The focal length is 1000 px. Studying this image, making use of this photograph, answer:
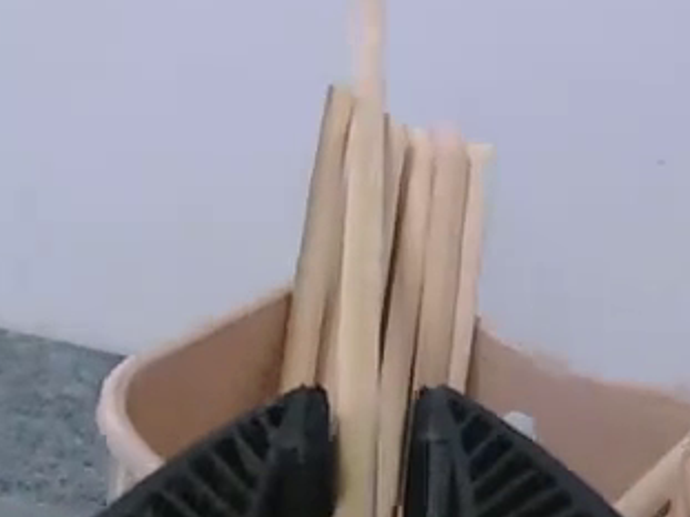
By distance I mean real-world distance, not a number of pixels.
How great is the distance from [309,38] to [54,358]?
158mm

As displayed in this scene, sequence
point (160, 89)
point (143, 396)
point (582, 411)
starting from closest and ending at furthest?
1. point (143, 396)
2. point (582, 411)
3. point (160, 89)

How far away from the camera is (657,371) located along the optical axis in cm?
41.9

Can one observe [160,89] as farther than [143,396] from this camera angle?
Yes

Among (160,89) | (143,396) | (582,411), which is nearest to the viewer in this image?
(143,396)

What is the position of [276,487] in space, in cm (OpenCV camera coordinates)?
(-0.8, 2.6, 11.4)

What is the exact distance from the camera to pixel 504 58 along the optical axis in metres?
0.376

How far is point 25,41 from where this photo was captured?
403 millimetres

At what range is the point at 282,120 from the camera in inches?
15.73

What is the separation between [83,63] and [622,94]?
0.695 ft

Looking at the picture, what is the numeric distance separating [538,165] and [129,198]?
16.9 cm

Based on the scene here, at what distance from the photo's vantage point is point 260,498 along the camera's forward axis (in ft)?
0.353

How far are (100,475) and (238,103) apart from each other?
0.151 m

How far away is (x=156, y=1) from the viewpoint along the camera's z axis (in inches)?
15.29

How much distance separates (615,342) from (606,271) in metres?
0.033

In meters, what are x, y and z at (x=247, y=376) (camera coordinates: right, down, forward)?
(-0.017, 0.020, 0.176)

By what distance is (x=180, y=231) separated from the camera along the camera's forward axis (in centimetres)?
42.7

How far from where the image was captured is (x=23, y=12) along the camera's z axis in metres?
0.398

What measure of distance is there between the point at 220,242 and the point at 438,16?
13.2 cm

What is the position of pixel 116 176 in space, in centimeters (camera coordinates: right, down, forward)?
(-9.4, -3.4, 42.1)

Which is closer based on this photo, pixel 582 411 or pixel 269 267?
pixel 582 411

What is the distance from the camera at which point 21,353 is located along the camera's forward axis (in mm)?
396
